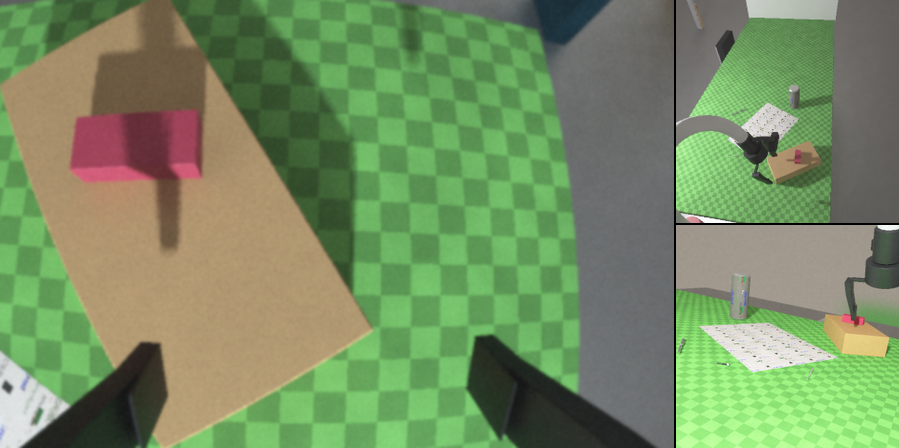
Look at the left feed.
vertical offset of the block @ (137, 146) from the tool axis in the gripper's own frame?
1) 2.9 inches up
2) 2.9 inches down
1)
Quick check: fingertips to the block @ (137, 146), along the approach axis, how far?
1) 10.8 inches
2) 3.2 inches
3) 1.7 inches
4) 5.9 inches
3)
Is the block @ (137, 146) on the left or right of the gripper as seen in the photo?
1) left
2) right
1)
